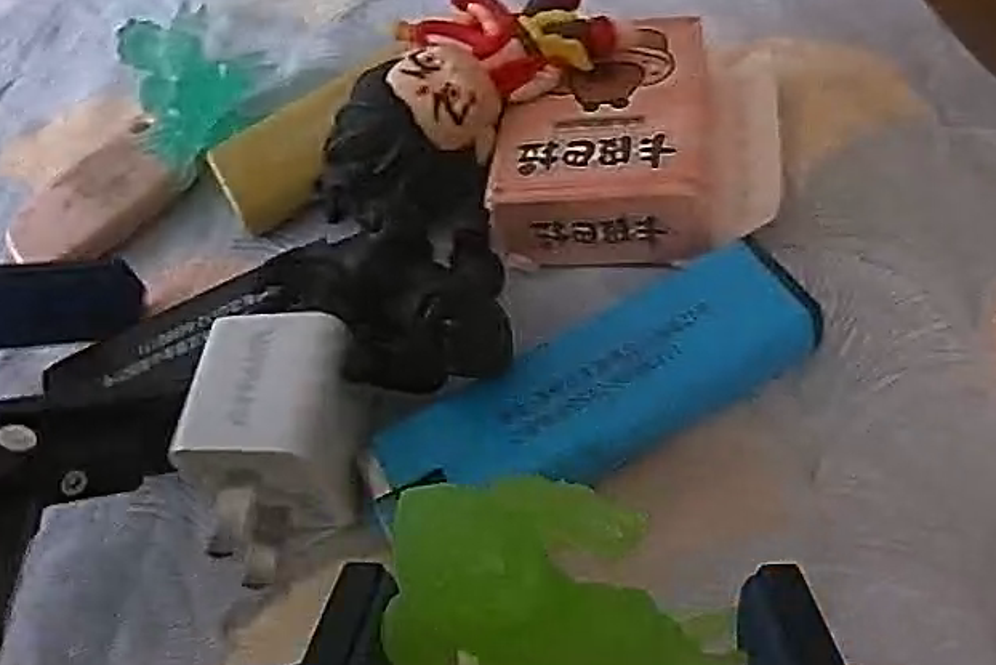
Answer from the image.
Sliding the green dinosaur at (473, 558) over to the pink box at (598, 175) would move it in the image in this vertical direction: up.
toward the green dinosaur, the camera-relative depth direction for the pink box at (598, 175): closer
